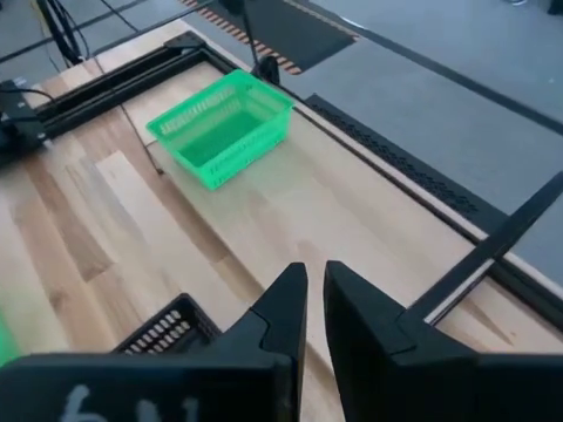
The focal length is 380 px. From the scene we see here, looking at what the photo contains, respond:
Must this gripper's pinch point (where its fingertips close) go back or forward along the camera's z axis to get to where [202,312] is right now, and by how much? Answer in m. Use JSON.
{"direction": "forward", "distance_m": 0.262}

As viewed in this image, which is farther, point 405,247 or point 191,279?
point 191,279

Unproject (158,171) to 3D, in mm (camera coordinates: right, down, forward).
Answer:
(-181, -58, 556)

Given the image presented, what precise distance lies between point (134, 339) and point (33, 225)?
0.28 m

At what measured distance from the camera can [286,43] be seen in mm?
2323

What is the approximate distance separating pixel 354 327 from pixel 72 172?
60.0cm

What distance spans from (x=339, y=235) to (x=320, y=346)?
12.3 cm

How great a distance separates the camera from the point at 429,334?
63 millimetres

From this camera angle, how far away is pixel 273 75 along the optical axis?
663 mm

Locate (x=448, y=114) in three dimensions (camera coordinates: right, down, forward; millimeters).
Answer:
(804, -466, 1816)

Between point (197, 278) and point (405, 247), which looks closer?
point (405, 247)

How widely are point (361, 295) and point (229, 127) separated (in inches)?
18.87

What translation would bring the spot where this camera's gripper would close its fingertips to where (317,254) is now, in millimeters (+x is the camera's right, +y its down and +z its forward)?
(28, 28, 298)

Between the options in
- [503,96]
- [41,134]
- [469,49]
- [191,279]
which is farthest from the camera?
[469,49]

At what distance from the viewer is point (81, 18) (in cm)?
277.3

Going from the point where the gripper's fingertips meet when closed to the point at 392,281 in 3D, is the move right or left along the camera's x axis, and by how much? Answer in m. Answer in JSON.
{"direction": "right", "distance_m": 0.102}

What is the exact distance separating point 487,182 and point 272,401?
174.0cm

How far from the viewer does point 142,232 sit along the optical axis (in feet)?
1.62

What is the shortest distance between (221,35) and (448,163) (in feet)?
5.44

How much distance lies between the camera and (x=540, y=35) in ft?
6.99

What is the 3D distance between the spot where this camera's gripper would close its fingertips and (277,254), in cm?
30.4

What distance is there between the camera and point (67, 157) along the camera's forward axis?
594mm

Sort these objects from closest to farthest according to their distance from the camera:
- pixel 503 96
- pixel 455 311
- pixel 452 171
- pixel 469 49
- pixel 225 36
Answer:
pixel 455 311 → pixel 452 171 → pixel 503 96 → pixel 469 49 → pixel 225 36

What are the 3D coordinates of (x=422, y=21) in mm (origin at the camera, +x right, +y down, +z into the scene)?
(875, -1173, 2329)

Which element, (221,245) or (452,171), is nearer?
(221,245)

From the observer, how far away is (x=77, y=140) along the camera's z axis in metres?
0.62

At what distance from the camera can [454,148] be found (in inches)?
66.29
